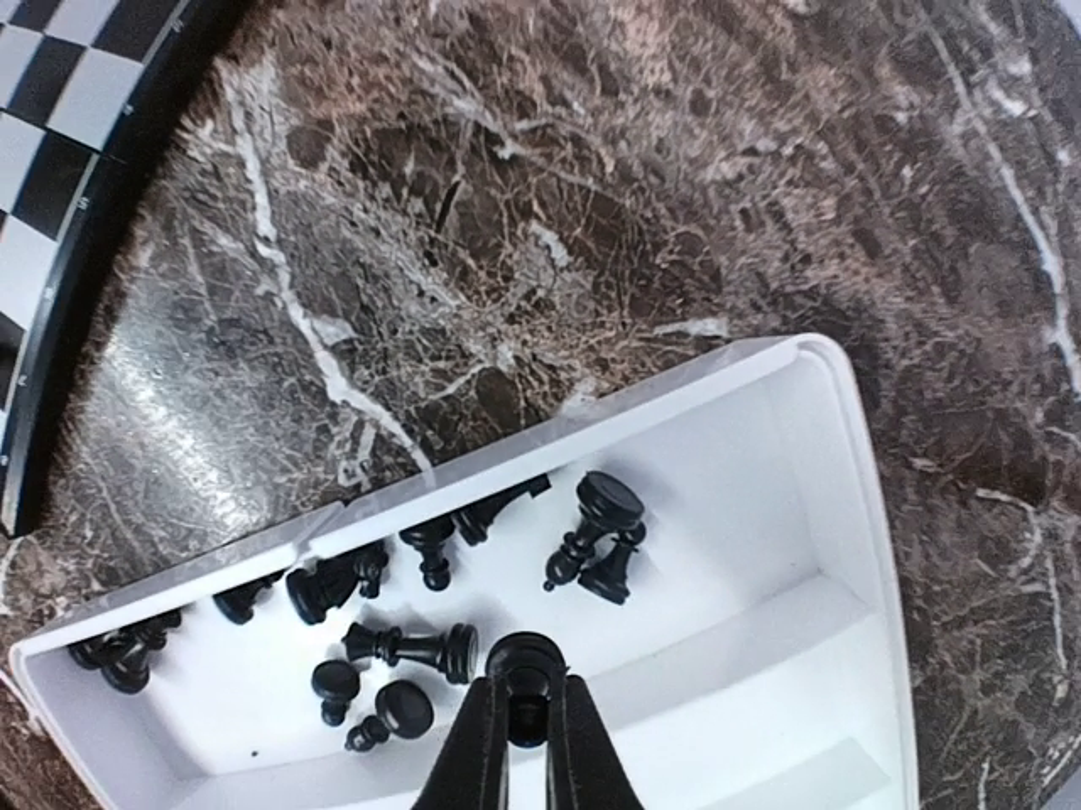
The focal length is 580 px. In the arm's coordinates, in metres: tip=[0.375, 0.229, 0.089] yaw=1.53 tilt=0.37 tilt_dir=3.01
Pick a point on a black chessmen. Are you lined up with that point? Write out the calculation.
Black chessmen: pixel (448, 653)
Going straight down, the gripper lands at: (527, 700)
Offset right in the image ≈ -0.020 m
Offset up in the image ≈ -0.022 m (measured in the arm's xy plane; from this camera angle, the point appears above the landing spot)
Image right, in the arm's axes = (cos(yaw), sin(yaw)) = (cos(1.53), sin(1.53)) = (0.041, 0.999)
Image up, in the arm's axes = (-sin(yaw), cos(yaw)) = (-0.999, 0.041)
Move = offset right * image right + offset up * image up = -0.020 * (0.041, 0.999) + (-0.022) * (-0.999, 0.041) = (0.021, -0.021) m
Target = tip + move = (0.375, 0.229) + (0.021, -0.021) = (0.396, 0.208) m
Length of the move = sqrt(0.021^2 + (-0.021)^2) = 0.030 m
Lined up (within 0.02 m)? 0.030 >= 0.02, so no
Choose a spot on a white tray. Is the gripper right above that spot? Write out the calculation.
White tray: pixel (749, 674)
Going straight down, the gripper lands at: (527, 700)
Offset right in the image ≈ 0.063 m
Offset up in the image ≈ -0.025 m (measured in the arm's xy plane; from this camera angle, the point appears above the landing spot)
Image right, in the arm's axes = (cos(yaw), sin(yaw)) = (cos(1.53), sin(1.53)) = (0.041, 0.999)
Image up, in the arm's axes = (-sin(yaw), cos(yaw)) = (-0.999, 0.041)
Move = offset right * image right + offset up * image up = 0.063 * (0.041, 0.999) + (-0.025) * (-0.999, 0.041) = (0.028, 0.062) m
Target = tip + move = (0.375, 0.229) + (0.028, 0.062) = (0.403, 0.291) m
Length of the move = sqrt(0.028^2 + 0.062^2) = 0.068 m
Lined up (within 0.02 m)? 0.068 >= 0.02, so no
